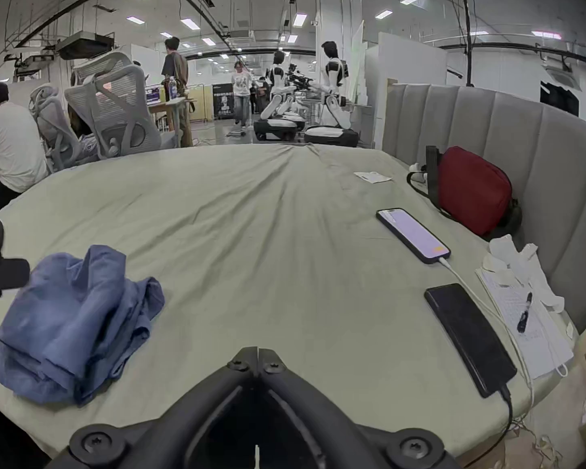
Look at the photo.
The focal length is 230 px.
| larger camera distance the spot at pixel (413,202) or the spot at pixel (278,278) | spot at pixel (413,202) |
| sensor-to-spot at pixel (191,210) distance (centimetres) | 42.7 |
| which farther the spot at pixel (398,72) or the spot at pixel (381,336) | spot at pixel (398,72) |
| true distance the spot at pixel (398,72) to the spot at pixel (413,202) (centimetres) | 285.9 |
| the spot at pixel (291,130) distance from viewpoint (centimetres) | 348.0 |
